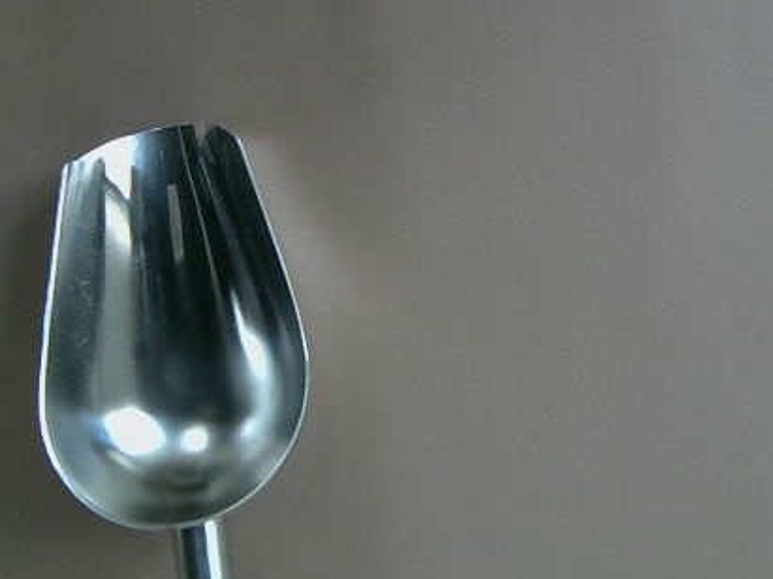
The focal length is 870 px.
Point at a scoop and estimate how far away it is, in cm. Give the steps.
Location: (170, 352)
Opposite edges: (173, 126), (173, 529)
Size in pixels = 529 − 126 = 403 px
Actual size ≈ 14.7 cm
Depth = focal length × actual size ÷ size in pixels = 870 × 14.7 ÷ 403 = 31.7 cm
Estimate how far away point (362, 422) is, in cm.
34.2
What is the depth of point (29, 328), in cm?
34.7
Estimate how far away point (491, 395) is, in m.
0.341
